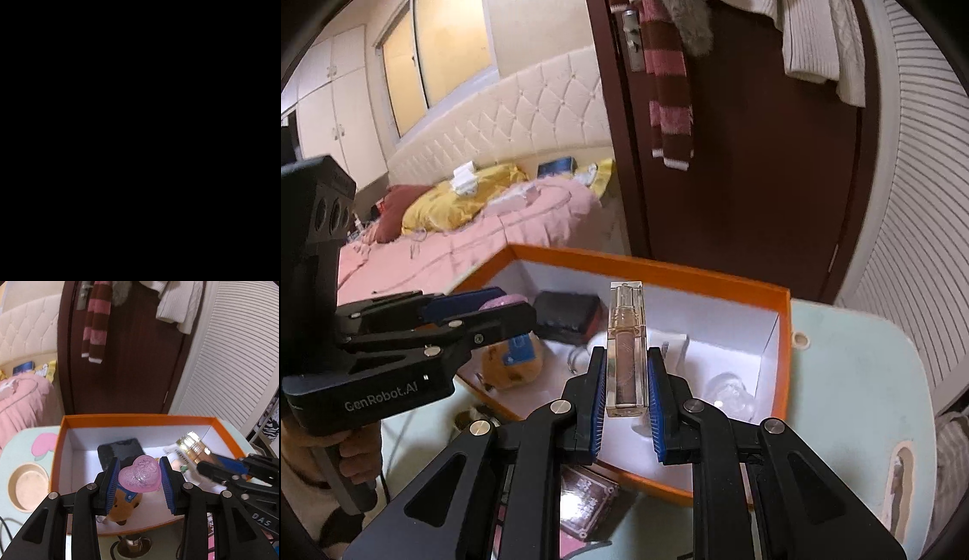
Input: What is the distance between the camera and the point at (769, 85) in inches?
Output: 15.9 inches
Input: What is the distance between the camera and the point at (557, 220) in inches?
Output: 21.8 inches
Input: What is the distance between the camera and the point at (837, 285) in inches?
Output: 25.5 inches
Input: What is the distance between the camera and the point at (498, 202) in inches?
Output: 21.8 inches
Input: What is the distance between the camera and the point at (606, 207) in inches?
Output: 29.7 inches
